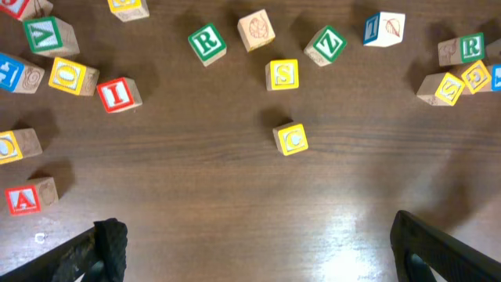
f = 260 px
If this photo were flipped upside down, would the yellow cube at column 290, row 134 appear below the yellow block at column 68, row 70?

no

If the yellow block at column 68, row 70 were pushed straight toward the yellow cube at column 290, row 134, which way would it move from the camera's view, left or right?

right

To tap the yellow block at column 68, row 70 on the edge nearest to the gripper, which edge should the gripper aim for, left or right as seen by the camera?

right

